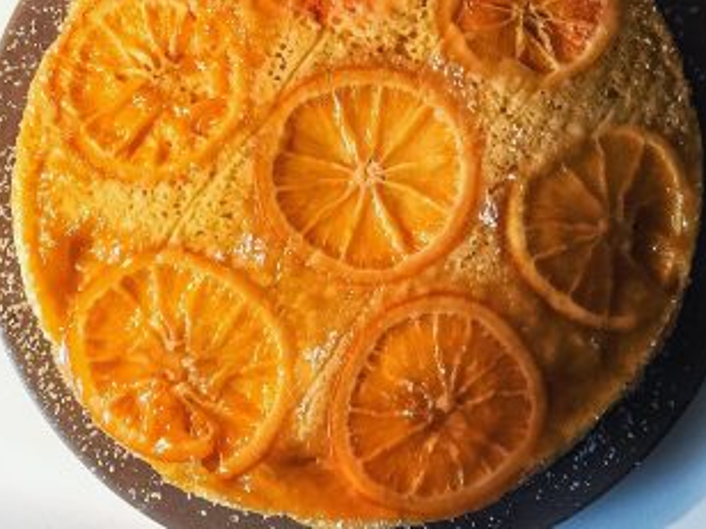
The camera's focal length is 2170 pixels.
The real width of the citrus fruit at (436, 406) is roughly 7.0 cm.
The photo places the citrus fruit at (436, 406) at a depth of 68.2 cm.
